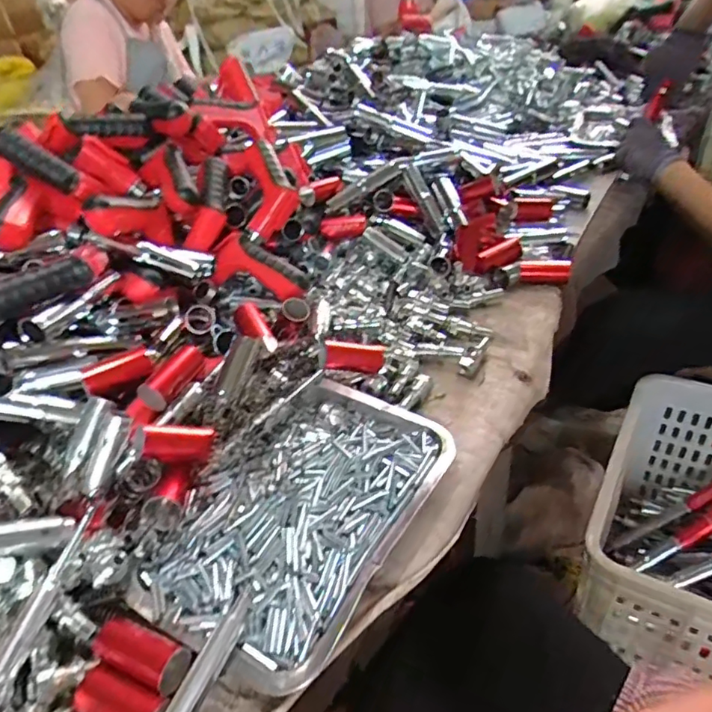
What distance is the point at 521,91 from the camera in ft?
4.240

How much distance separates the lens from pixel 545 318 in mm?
681

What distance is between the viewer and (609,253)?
0.863 m

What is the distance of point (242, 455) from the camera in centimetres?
48.1

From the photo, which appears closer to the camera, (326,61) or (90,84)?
(326,61)

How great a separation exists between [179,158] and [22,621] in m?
0.533

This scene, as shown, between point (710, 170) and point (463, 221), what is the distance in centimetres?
196.8

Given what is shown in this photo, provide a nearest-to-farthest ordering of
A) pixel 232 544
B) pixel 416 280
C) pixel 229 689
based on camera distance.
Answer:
pixel 229 689 < pixel 232 544 < pixel 416 280

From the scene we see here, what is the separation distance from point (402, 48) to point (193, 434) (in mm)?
1017

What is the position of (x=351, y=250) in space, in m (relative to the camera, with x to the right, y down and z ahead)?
(-0.007, -0.150, 0.792)

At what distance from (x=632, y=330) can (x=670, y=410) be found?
24.4 centimetres

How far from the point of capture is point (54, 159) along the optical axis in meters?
0.617

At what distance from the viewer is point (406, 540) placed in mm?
455

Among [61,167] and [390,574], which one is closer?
[390,574]

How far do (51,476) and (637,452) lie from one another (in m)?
1.014

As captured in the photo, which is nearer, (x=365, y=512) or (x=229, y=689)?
(x=229, y=689)

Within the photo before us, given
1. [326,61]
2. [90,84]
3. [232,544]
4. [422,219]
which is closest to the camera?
[232,544]

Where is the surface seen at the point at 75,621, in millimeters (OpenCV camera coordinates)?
(-200, 189, 395)

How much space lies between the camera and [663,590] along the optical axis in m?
0.662

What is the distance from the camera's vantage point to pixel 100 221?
581 millimetres

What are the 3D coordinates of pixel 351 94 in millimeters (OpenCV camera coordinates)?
(-7, -439, 929)

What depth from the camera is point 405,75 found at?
111.4 cm

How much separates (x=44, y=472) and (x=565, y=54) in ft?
5.350
